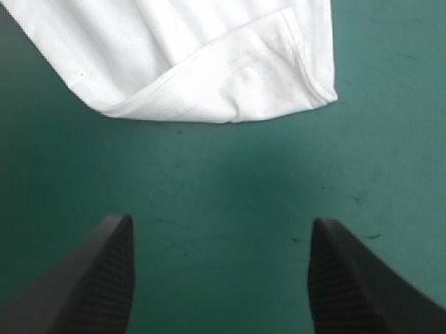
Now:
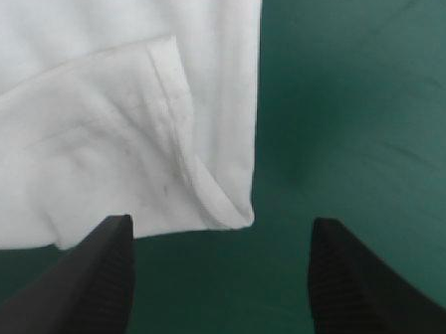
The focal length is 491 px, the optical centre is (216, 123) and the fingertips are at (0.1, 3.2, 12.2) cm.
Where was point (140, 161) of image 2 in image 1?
[276, 72]
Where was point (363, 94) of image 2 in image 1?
[382, 29]
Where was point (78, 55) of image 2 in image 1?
[246, 22]
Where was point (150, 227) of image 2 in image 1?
[282, 108]
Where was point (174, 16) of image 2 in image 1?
out of view
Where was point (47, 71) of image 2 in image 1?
[231, 31]
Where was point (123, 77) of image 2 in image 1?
[269, 25]
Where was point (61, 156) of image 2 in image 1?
[236, 72]
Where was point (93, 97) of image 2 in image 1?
[253, 38]
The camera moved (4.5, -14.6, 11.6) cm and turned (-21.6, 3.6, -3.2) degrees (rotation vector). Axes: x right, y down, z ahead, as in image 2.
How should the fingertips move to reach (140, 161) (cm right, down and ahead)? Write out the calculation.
Same point in image 1: (276, 72)
Lens distortion: small
Corrected for the turn = (276, 72) rotated by (21.6, -3.6, 3.2) degrees = (258, -129)
Parallax in y = -129 - 161 = -290 px
Pixels from centre = -129 - 123 = -252 px
Depth = (focal length * move down - pixels from centre * move ahead) / parallax = (491 * (-14.6) - (-252) * 11.6) / (-290) = (-7168.6 - (-2923.2)) / (-290) = -4245.4 / (-290) = 14.6 cm
Right of the camera = (x - centre x) * depth / focal length = (140 - 216) * 14.6 / 491 = -2.3 cm
Down from the camera = (y - centre y) * depth / focal length = (161 - 123) * 14.6 / 491 = 1.1 cm
Offset = (right, down, depth) - fingertips = (-2.3, 1.1, 14.6) - (0.1, 3.2, 12.2) = (-2.4, -2.1, 2.4) cm
Is that point where the fingertips would close? no
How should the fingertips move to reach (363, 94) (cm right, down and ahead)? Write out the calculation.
Same point in image 1: (382, 29)
Lens distortion: small
Corrected for the turn = (382, 29) rotated by (21.6, -3.6, 3.2) degrees = (382, -174)
Parallax in y = -174 - 94 = -268 px
Pixels from centre = -174 - 123 = -297 px
Depth = (focal length * move down - pixels from centre * move ahead) / parallax = (491 * (-14.6) - (-297) * 11.6) / (-268) = (-7168.6 - (-3445.2)) / (-268) = -3723.4 / (-268) = 13.9 cm
Right of the camera = (x - centre x) * depth / focal length = (363 - 216) * 13.9 / 491 = 4.2 cm
Down from the camera = (y - centre y) * depth / focal length = (94 - 123) * 13.9 / 491 = -0.8 cm
Offset = (right, down, depth) - fingertips = (4.2, -0.8, 13.9) - (0.1, 3.2, 12.2) = (4.1, -4.0, 1.7) cm
Is that point where the fingertips would close? no
